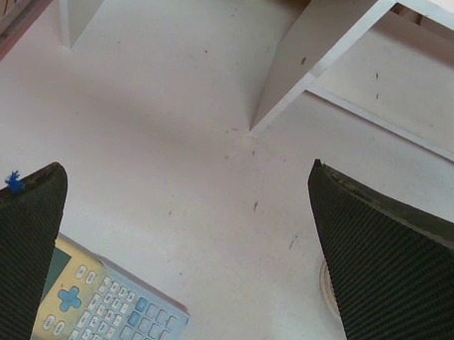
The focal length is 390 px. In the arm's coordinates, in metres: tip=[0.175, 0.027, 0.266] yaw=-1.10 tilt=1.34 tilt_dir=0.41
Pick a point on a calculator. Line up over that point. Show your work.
Calculator: pixel (99, 315)
Spot straight below the gripper: (121, 258)
Error right in the picture ~ -0.016 m
Error up in the picture ~ -0.051 m
Picture right, in the arm's axes = (cos(yaw), sin(yaw)) = (cos(-1.10), sin(-1.10)) = (0.454, -0.891)
Picture up, in the arm's axes = (-sin(yaw), cos(yaw)) = (0.891, 0.454)
Move = error right * picture right + error up * picture up = -0.016 * (0.454, -0.891) + (-0.051) * (0.891, 0.454) = (-0.053, -0.009) m
New position = tip + move = (0.175, 0.027) + (-0.053, -0.009) = (0.122, 0.018) m
Length of the move = sqrt((-0.053)**2 + (-0.009)**2) = 0.054 m
Lined up before the move (within 0.02 m)? 0.054 >= 0.02, so no
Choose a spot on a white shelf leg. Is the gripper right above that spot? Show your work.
White shelf leg: pixel (346, 8)
Spot straight below the gripper: (121, 258)
Error right in the picture ~ 0.155 m
Error up in the picture ~ 0.179 m
Picture right, in the arm's axes = (cos(yaw), sin(yaw)) = (cos(-1.10), sin(-1.10)) = (0.454, -0.891)
Picture up, in the arm's axes = (-sin(yaw), cos(yaw)) = (0.891, 0.454)
Move = error right * picture right + error up * picture up = 0.155 * (0.454, -0.891) + 0.179 * (0.891, 0.454) = (0.230, -0.057) m
New position = tip + move = (0.175, 0.027) + (0.230, -0.057) = (0.405, -0.030) m
Length of the move = sqrt(0.230**2 + (-0.057)**2) = 0.237 m
Lined up (within 0.02 m)? 0.237 >= 0.02, so no
